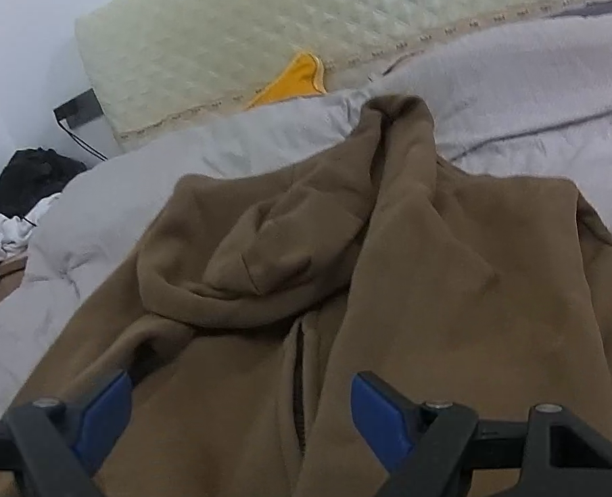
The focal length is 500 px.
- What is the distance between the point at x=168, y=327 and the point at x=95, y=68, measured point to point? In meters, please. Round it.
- Estimated: 1.01 meters.
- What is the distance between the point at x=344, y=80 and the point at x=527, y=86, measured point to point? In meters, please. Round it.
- Estimated: 0.48 meters.
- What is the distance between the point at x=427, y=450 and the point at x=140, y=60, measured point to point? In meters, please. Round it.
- Estimated: 1.27 meters.
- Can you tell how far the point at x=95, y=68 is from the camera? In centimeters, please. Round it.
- Depth: 118 centimeters.
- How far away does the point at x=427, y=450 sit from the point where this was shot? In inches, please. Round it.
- The camera is 3 inches from the point at x=427, y=450.
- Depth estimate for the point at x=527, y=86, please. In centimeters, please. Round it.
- 70 centimeters or so.
